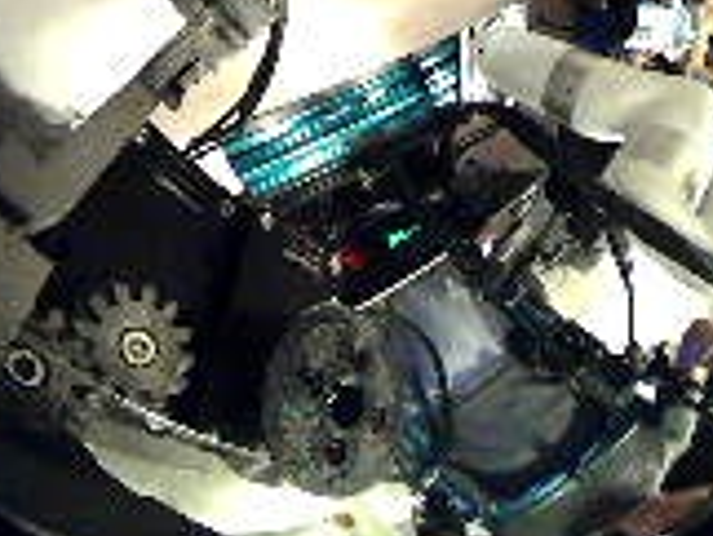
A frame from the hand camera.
Say the depth of point (267, 135).
Options: 0.18 m | 0.10 m | 0.34 m | 0.64 m
0.34 m
does point (294, 46) sit closer to the lens than point (471, 64) does
Options: Yes | No
Yes
Tell me the distance between the camera and point (285, 86).
Options: 0.21 m | 0.36 m
0.21 m
